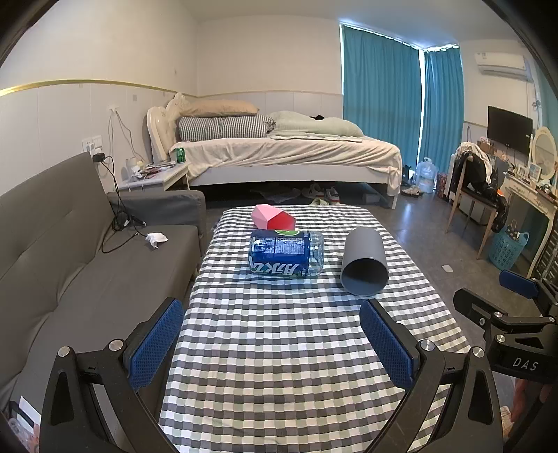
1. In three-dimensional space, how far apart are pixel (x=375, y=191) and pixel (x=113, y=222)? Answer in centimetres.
Somewhere around 223.2 centimetres.
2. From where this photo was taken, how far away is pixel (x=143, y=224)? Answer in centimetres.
I'd estimate 91.8 centimetres.
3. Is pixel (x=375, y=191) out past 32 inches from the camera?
yep
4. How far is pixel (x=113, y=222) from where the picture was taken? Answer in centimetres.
I'd estimate 87.3 centimetres.
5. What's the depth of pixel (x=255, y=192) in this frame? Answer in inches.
About 82.1 inches from the camera.
